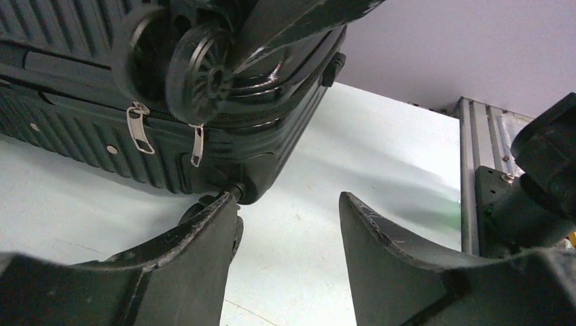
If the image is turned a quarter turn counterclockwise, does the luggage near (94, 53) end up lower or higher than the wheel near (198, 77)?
Lower
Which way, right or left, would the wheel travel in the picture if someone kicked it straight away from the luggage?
Right
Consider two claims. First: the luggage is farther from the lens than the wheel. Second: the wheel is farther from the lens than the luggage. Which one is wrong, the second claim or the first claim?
The second claim
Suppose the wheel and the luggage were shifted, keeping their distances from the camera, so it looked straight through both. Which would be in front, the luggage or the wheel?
The wheel
